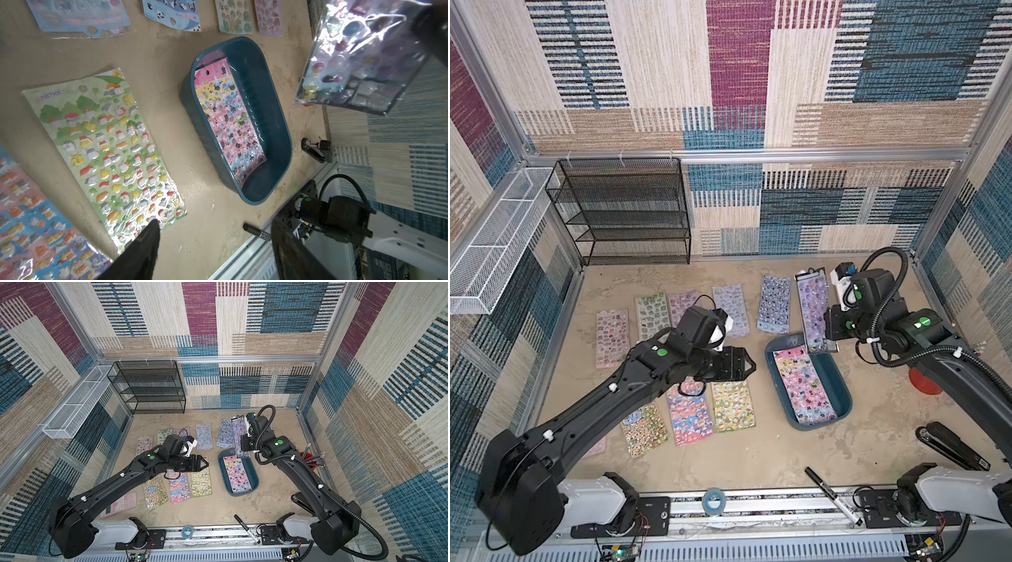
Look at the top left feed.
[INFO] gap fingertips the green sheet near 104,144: 181 mm.
